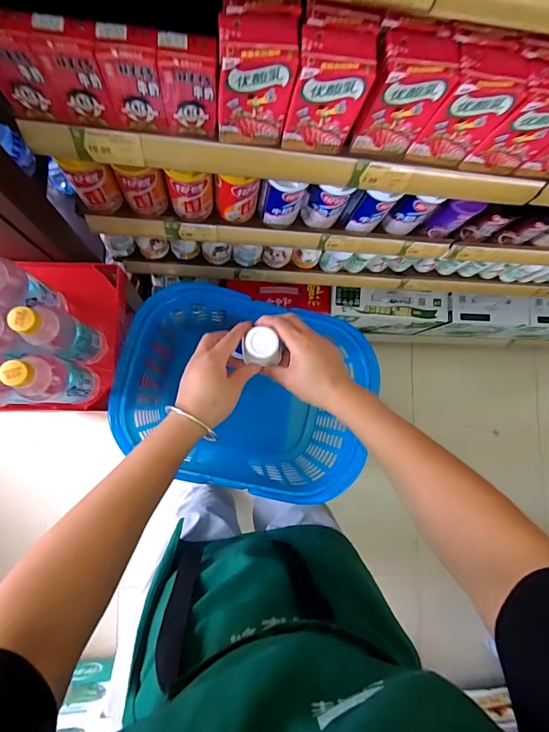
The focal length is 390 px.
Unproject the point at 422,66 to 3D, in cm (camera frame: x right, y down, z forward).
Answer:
(12.7, -25.7, 33.8)

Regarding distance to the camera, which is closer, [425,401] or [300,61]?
[300,61]

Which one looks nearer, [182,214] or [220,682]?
[220,682]

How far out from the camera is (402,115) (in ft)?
1.272

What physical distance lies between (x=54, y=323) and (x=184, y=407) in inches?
8.43

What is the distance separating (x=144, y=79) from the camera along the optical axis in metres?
0.349

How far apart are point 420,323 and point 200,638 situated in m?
0.942

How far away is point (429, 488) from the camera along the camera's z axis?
1.236 feet

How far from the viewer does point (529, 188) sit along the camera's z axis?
0.482 metres

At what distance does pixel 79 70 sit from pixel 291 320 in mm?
308

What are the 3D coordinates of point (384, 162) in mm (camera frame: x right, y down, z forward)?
(125, -231, 447)

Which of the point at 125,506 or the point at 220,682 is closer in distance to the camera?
the point at 220,682

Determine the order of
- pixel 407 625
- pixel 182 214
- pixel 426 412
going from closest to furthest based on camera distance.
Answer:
pixel 182 214 → pixel 407 625 → pixel 426 412

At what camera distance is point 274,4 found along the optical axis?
12.89 inches

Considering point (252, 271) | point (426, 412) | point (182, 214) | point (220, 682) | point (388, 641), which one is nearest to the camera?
point (220, 682)

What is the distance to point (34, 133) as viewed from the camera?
412mm

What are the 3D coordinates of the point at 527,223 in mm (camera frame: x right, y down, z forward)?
(386, -217, 600)

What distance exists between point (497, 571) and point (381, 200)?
1.470 ft

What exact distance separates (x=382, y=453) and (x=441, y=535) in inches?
3.54

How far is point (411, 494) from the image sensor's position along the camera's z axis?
0.387m

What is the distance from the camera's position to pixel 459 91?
1.148 ft

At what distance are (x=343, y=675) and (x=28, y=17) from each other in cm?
55.5

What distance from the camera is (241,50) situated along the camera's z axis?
320 mm
